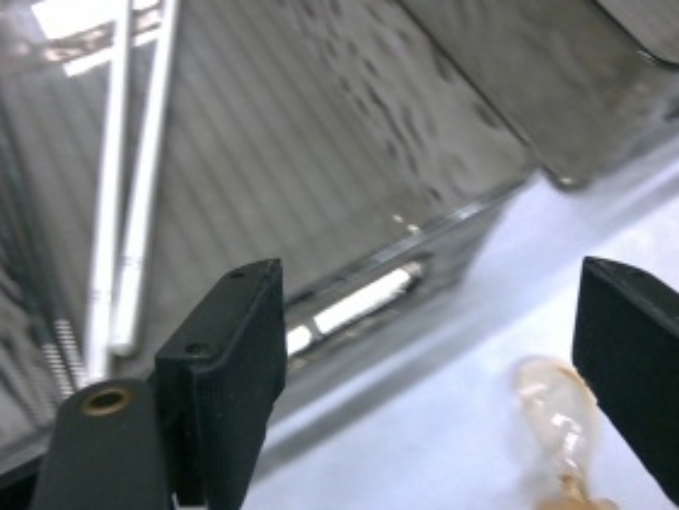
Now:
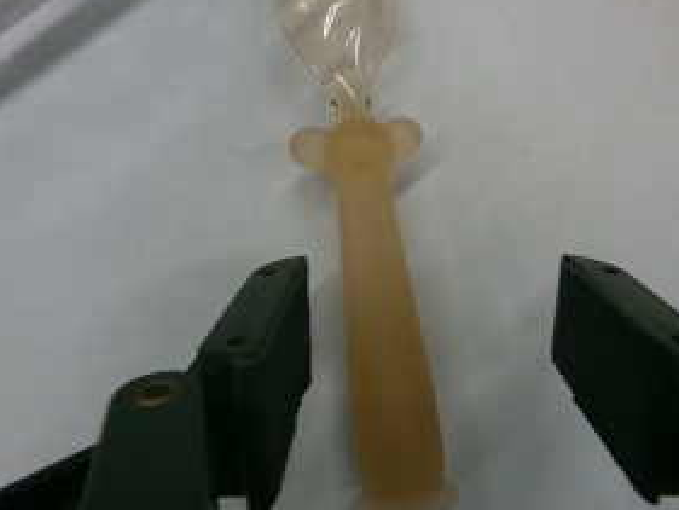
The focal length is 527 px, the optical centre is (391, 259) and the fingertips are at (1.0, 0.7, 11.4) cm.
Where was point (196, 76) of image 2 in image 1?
[457, 434]
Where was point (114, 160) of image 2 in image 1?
[399, 491]
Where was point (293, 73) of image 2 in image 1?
[520, 440]
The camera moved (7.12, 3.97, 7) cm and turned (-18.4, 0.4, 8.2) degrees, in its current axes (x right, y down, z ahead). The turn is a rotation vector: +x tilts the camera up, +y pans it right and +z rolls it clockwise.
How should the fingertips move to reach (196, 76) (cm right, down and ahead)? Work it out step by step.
Match in image 1: (457, 434)
Lens distortion: small
With the camera's turn undone = (457, 434) rotated by (18.4, -0.4, -8.2) degrees = (461, 249)
Disparity in x = 461 - 196 = 265 px
Pixels from centre = 461 - 391 = 70 px
Depth = (focal length * move right - pixels from centre * move ahead) / disparity = (527 * 7.12 - 70 * 7) / 265 = (3752.24 - 490) / 265 = 3262.24 / 265 = 12.3 cm
Right of the camera = (x - centre x) * depth / focal length = (196 - 391) * 12.3 / 527 = -4.6 cm
Down from the camera = (y - centre y) * depth / focal length = (76 - 259) * 12.3 / 527 = -4.3 cm
Offset = (right, down, depth) - fingertips = (-4.6, -4.3, 12.3) - (1.0, 0.7, 11.4) = (-5.6, -5.0, 0.9) cm
Between the fingers? no
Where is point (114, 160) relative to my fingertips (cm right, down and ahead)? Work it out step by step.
Match in image 1: (399, 491)
Lens distortion: small
With the camera's turn undone = (399, 491) rotated by (18.4, -0.4, -8.2) degrees = (414, 306)
Disparity in x = 414 - 114 = 300 px
Pixels from centre = 414 - 391 = 23 px
Depth = (focal length * move right - pixels from centre * move ahead) / disparity = (527 * 7.12 - 23 * 7) / 300 = (3752.24 - 161) / 300 = 3591.24 / 300 = 12.0 cm
Right of the camera = (x - centre x) * depth / focal length = (114 - 391) * 12.0 / 527 = -6.3 cm
Down from the camera = (y - centre y) * depth / focal length = (160 - 259) * 12.0 / 527 = -2.3 cm
Offset = (right, down, depth) - fingertips = (-6.3, -2.3, 12.0) - (1.0, 0.7, 11.4) = (-7.3, -3.0, 0.6) cm
Between the fingers? no
